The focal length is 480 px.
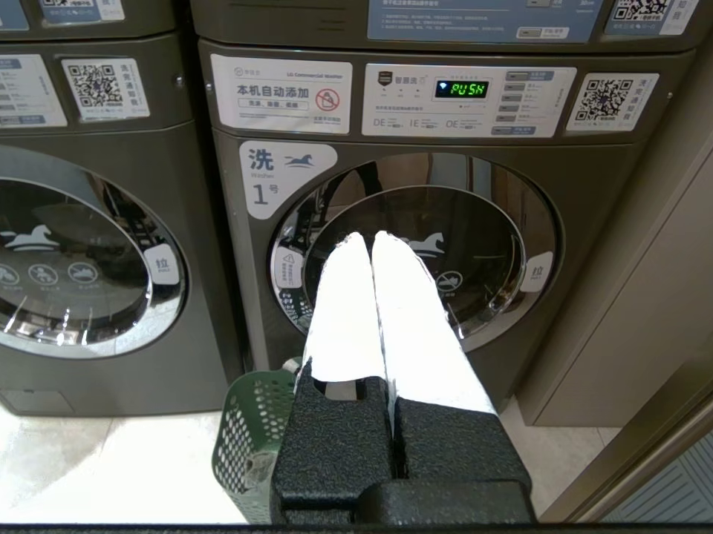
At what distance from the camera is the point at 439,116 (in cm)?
70.5

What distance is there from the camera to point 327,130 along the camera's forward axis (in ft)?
2.361

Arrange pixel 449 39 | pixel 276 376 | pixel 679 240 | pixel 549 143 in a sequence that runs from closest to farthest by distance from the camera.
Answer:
pixel 449 39
pixel 549 143
pixel 679 240
pixel 276 376

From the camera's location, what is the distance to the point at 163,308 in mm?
1014

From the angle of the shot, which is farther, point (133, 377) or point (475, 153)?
point (133, 377)

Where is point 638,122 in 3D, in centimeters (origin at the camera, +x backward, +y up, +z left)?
(-74.8, 21.8, -42.3)

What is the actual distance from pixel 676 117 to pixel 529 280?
0.364 metres

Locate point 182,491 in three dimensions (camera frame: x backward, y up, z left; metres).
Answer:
(-1.192, -0.566, 0.439)

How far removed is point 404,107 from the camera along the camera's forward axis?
0.693 metres

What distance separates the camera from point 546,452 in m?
1.339

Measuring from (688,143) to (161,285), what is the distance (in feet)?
3.169

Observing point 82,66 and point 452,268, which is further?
point 452,268

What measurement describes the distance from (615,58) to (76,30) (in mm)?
721

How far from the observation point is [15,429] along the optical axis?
1271 mm

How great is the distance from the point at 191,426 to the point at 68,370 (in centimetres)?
35.6

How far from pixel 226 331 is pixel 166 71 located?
24.30 inches

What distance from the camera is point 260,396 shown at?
1.136 m

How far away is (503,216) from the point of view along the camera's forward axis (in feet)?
2.846

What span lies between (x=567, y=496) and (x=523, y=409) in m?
0.434

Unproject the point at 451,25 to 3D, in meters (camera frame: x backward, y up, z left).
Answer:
(-0.617, 0.305, -0.119)

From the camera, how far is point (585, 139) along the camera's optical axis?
0.756 m

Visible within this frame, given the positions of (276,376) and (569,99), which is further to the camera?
(276,376)

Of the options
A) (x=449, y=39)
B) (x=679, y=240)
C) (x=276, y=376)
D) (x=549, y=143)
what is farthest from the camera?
(x=276, y=376)
